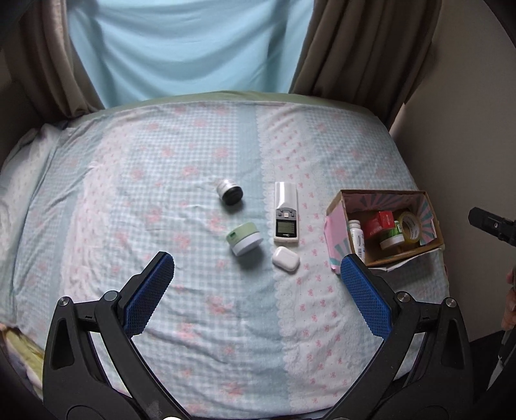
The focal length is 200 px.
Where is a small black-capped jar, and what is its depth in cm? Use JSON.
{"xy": [229, 192], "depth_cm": 47.3}
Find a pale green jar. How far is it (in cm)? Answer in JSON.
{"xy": [244, 238], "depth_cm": 40.1}
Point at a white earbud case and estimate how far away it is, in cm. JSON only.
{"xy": [285, 259], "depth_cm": 43.4}
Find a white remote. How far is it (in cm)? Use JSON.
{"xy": [285, 212], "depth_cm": 49.0}
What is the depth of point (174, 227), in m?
0.46
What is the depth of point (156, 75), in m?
0.71
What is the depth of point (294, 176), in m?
0.56
